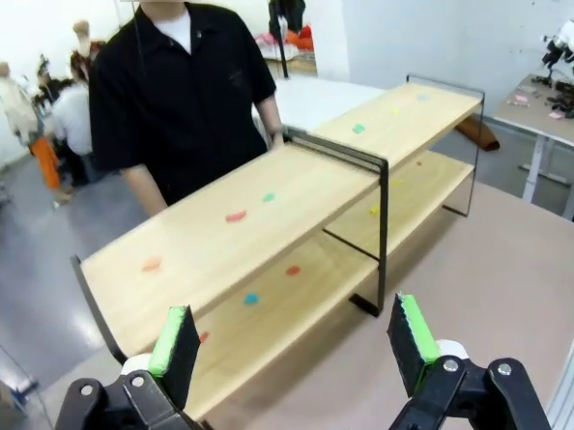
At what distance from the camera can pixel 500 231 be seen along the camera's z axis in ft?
2.634

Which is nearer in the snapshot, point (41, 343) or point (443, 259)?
point (443, 259)

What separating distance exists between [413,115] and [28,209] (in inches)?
153.55

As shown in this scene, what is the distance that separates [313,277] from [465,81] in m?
3.361

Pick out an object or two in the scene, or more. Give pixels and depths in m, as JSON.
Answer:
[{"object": "person", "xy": [181, 100], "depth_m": 0.735}]

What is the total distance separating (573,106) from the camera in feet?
5.146

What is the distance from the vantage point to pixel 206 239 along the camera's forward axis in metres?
0.425

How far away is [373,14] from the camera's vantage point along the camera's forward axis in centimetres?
199.0

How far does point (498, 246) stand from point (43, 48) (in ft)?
16.296

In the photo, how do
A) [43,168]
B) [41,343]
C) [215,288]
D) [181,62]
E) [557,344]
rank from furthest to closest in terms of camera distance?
[43,168], [41,343], [181,62], [557,344], [215,288]

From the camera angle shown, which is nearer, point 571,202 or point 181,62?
point 181,62

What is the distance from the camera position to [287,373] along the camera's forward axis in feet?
2.007

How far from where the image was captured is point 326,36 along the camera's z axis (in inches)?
79.45

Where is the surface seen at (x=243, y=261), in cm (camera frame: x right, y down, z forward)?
(-4.8, 5.1, 38.4)

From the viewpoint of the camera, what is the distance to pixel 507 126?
111.39 inches

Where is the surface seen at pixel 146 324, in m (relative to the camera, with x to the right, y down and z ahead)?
(-0.146, 0.112, 0.332)

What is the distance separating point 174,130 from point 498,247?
828 mm

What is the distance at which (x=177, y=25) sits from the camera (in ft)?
2.212
